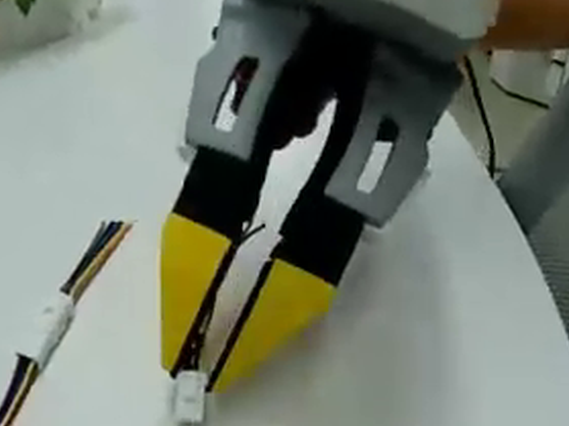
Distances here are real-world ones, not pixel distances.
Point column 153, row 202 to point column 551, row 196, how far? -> 278 millimeters
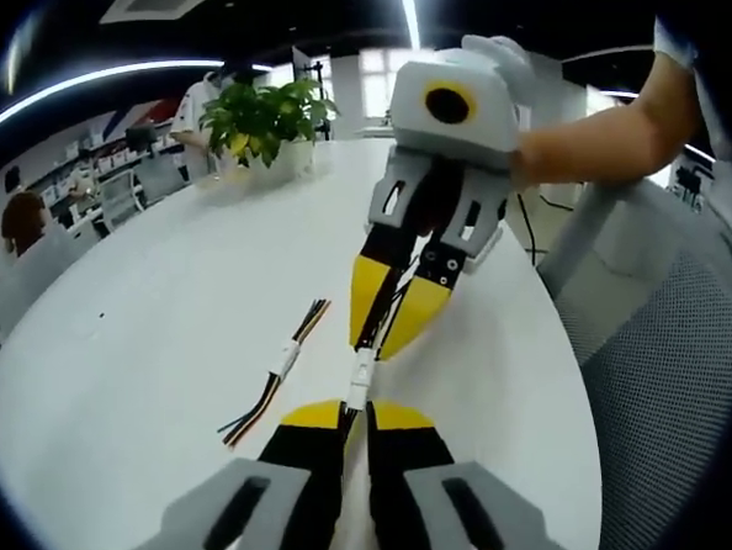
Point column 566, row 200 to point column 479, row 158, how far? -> 3384 millimeters
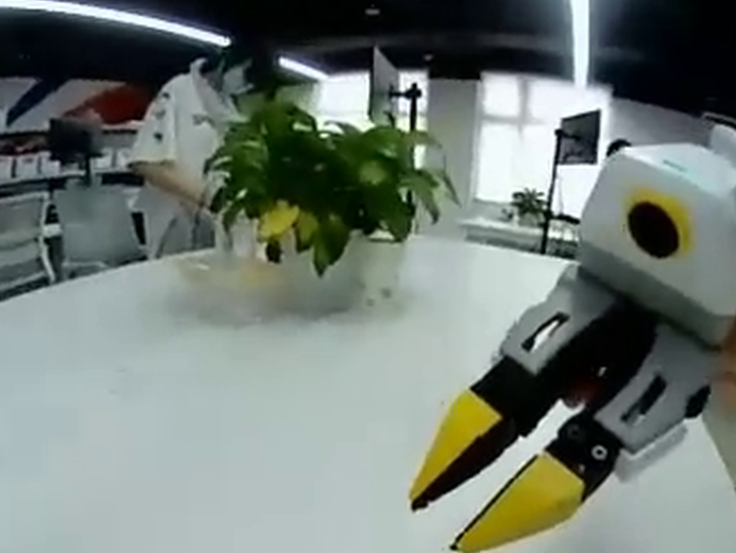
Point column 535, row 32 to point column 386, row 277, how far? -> 4511 millimeters
